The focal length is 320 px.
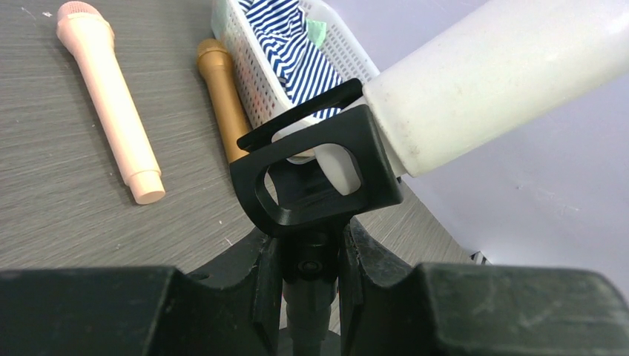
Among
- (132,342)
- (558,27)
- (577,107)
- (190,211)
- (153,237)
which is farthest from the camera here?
(577,107)

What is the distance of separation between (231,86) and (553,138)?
1.587ft

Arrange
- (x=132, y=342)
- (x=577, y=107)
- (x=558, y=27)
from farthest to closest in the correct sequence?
1. (x=577, y=107)
2. (x=558, y=27)
3. (x=132, y=342)

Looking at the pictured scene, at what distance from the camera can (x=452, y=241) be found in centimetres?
57.5

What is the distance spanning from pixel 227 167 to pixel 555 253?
0.557 metres

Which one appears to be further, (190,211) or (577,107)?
(577,107)

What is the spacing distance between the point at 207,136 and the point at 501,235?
0.529 metres

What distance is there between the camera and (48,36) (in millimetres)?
334

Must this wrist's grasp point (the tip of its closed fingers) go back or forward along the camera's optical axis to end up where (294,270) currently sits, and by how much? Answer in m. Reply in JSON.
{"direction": "back", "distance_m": 0.033}

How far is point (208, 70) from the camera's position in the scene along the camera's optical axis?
410 millimetres

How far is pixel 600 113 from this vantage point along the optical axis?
449 mm

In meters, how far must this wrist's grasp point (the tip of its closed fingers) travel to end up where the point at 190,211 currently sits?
0.201

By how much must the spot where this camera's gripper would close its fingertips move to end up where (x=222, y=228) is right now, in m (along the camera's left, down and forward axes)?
(0.089, 0.031, 0.171)

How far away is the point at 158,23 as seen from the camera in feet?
1.487

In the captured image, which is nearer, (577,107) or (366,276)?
(366,276)

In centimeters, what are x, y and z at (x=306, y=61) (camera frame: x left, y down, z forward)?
(1.3, -20.3, 54.6)

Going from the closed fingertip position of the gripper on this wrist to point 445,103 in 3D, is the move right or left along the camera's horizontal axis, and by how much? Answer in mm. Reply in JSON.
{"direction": "right", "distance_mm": 34}

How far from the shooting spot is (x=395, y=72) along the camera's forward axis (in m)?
0.082

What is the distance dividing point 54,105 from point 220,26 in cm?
25.5

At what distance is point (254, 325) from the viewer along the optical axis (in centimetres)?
7.7

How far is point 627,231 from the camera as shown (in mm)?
478

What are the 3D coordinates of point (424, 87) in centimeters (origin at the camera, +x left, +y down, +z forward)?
(-2.7, -2.2, 7.8)

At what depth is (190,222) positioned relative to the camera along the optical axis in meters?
0.305

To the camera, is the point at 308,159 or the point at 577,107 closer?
the point at 308,159

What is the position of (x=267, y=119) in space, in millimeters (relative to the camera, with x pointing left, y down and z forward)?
(56, -73, 382)

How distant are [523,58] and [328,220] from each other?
6.3cm

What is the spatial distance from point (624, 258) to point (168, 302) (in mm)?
681
